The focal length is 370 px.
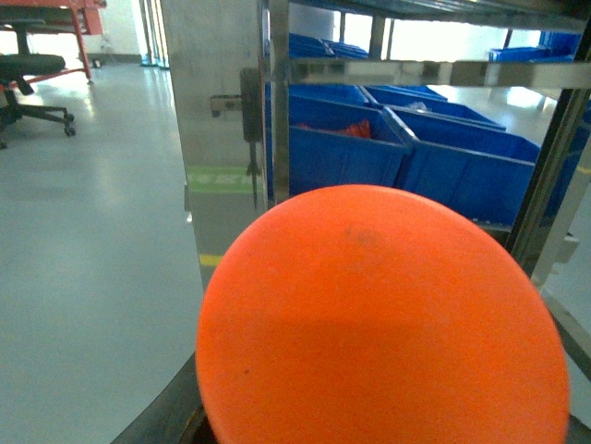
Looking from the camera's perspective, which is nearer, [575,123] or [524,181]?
[575,123]

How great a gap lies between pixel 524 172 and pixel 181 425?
3.319 ft

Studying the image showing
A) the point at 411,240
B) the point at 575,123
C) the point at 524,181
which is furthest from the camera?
the point at 524,181

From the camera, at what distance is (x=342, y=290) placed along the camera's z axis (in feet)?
0.224

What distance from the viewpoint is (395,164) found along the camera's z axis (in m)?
0.865

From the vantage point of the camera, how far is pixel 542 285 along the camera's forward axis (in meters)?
0.843

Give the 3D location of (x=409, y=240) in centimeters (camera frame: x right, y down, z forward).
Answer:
(2.1, 0.2, 7.2)

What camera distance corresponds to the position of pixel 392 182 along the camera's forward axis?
0.893 metres

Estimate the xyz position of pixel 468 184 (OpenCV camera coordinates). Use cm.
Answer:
(41.0, -11.1, 91.3)

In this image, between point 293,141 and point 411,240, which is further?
point 293,141

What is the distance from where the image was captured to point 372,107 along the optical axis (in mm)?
1244

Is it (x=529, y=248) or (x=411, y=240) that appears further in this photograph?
(x=529, y=248)

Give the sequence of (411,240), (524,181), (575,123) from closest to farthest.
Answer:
(411,240)
(575,123)
(524,181)

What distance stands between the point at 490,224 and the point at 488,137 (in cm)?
38.8

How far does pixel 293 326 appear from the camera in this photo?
6.7cm

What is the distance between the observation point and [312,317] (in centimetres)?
6.7

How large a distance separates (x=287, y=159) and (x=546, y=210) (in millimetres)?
568

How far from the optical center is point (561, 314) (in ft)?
2.523

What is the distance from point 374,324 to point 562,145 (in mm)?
869

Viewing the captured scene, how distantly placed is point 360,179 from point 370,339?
845 mm

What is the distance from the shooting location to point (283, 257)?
0.239 ft

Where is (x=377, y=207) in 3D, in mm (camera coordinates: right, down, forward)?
(16, -5, 77)
